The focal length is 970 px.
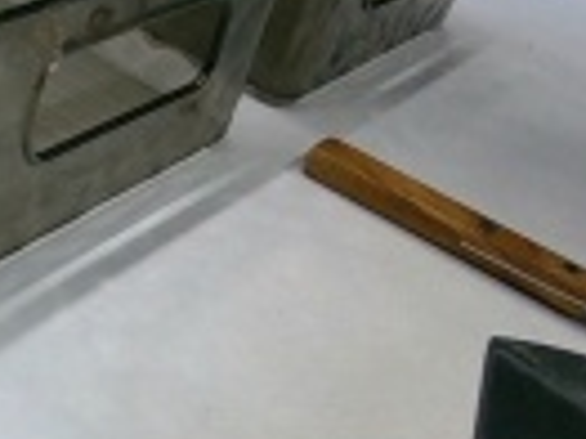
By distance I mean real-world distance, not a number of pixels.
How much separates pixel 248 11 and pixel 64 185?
0.081 m

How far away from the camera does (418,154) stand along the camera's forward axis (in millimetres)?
382

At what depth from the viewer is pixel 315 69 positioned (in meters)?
0.376

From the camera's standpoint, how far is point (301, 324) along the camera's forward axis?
0.908 feet

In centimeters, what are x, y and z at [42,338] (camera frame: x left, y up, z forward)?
(6.3, -2.9, 23.8)

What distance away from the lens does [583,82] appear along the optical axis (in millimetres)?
485

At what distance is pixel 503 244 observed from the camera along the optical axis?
323 millimetres

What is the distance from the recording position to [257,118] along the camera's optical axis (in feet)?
1.199

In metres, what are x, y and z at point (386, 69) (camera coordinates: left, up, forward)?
(-0.035, 0.061, 0.434)

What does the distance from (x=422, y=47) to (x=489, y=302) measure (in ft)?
0.581

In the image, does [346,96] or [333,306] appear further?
[346,96]

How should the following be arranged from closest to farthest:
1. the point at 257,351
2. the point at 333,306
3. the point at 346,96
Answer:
the point at 257,351
the point at 333,306
the point at 346,96

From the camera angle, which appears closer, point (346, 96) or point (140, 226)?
point (140, 226)

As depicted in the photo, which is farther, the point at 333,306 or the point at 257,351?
the point at 333,306

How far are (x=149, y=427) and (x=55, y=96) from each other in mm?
143

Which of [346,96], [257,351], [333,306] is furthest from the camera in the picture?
[346,96]

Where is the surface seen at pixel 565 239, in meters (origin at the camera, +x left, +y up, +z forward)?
(-0.089, -0.008, 0.364)

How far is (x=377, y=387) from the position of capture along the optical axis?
0.266m

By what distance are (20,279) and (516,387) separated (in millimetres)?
180

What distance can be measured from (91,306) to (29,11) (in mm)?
82

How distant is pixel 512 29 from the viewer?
516mm

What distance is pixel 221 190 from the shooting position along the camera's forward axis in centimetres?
32.0

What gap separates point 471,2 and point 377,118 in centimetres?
16.1
